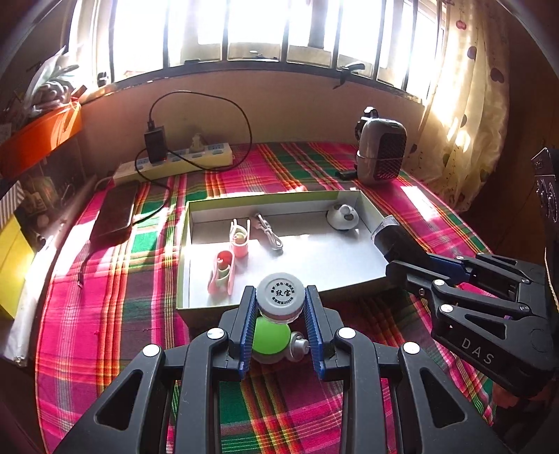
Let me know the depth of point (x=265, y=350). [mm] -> Estimated at 138 mm.
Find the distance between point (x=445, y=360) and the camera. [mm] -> 149 mm.
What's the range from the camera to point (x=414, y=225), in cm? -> Approximately 31 cm.
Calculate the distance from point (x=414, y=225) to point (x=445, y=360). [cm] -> About 23 cm.
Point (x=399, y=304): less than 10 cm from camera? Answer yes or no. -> no
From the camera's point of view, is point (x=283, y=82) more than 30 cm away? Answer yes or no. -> yes
